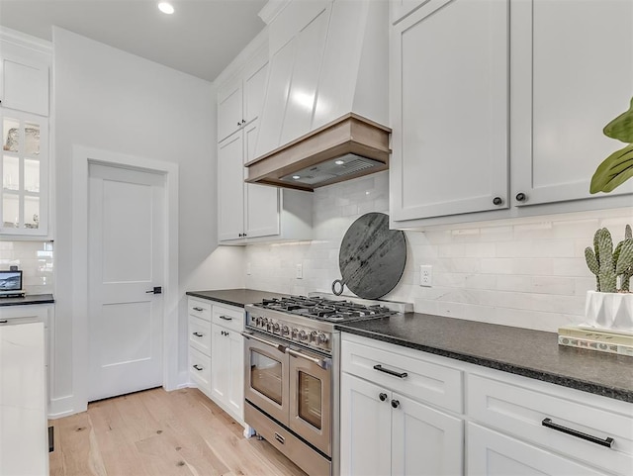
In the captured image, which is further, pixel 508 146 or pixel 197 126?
pixel 197 126

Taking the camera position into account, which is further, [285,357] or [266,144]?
[266,144]

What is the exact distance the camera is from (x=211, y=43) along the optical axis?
9.93 feet

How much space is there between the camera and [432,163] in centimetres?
166

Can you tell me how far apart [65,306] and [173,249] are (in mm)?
970

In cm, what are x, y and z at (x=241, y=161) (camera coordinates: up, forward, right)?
(72, 323, -70)

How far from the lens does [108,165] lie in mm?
3146

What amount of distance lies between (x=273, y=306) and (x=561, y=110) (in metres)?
1.83

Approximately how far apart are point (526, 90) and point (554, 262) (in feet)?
2.49

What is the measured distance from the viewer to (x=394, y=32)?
72.9 inches

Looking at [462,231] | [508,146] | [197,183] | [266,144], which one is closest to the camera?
[508,146]

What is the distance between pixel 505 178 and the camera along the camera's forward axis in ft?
4.58

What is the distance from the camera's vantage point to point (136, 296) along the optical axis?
328 centimetres

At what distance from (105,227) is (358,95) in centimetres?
261

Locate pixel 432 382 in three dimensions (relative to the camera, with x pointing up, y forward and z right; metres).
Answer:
(-0.55, 1.32, 0.45)

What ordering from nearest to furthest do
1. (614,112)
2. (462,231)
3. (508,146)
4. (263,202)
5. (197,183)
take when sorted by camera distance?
1. (614,112)
2. (508,146)
3. (462,231)
4. (263,202)
5. (197,183)

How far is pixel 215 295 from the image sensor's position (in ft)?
10.3

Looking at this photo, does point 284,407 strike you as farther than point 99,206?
No

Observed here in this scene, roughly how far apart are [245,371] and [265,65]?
8.07ft

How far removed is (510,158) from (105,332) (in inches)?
134

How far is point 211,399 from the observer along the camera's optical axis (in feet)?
9.93

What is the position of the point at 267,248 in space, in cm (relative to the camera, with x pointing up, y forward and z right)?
(-11, 347, -49)

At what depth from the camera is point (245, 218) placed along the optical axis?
316 cm
